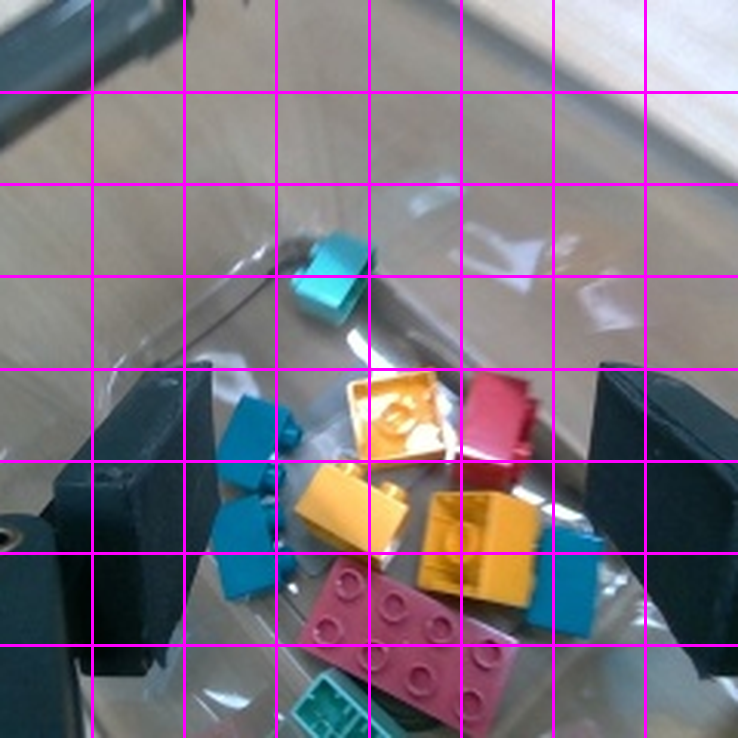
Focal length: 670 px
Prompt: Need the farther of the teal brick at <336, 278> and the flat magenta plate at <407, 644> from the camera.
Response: teal brick

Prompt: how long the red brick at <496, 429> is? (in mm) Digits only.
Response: 37

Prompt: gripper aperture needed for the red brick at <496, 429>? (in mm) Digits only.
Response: 24

